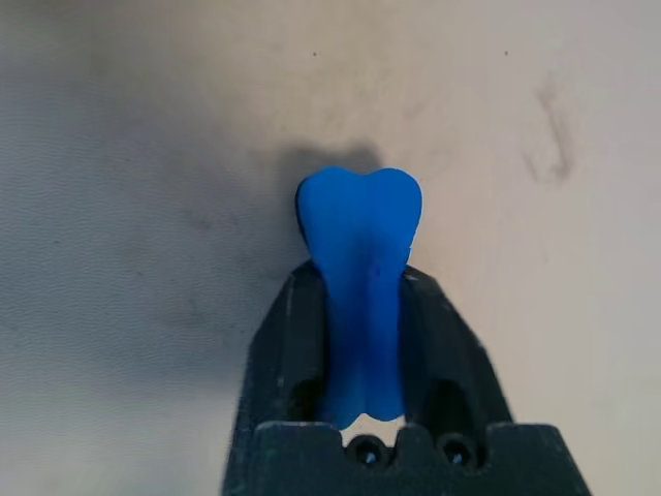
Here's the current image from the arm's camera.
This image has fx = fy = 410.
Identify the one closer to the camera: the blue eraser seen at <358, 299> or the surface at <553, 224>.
For the blue eraser seen at <358, 299> versus the surface at <553, 224>, closer to the camera is the blue eraser seen at <358, 299>.
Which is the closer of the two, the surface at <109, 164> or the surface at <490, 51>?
The nearer to the camera, of the surface at <109, 164> and the surface at <490, 51>, is the surface at <109, 164>.
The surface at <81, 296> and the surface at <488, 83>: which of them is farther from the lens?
Between the surface at <488, 83> and the surface at <81, 296>, the one that lies farther from the camera is the surface at <488, 83>.
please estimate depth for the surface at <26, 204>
The surface at <26, 204> has a depth from the camera of 0.111 meters.
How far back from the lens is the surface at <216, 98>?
The surface at <216, 98> is at a depth of 0.121 meters.
